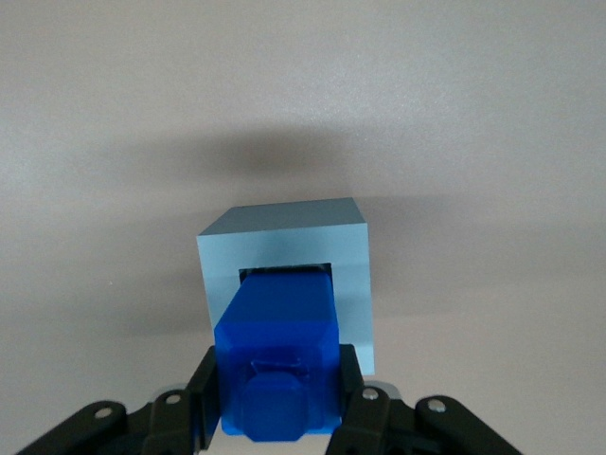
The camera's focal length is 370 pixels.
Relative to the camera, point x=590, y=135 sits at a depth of 24.7cm.
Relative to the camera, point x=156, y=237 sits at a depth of 27.3cm.
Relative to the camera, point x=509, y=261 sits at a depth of 27.0cm.
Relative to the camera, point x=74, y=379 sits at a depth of 30.4cm.
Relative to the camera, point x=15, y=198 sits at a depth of 26.9cm.
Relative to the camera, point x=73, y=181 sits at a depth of 26.5cm.
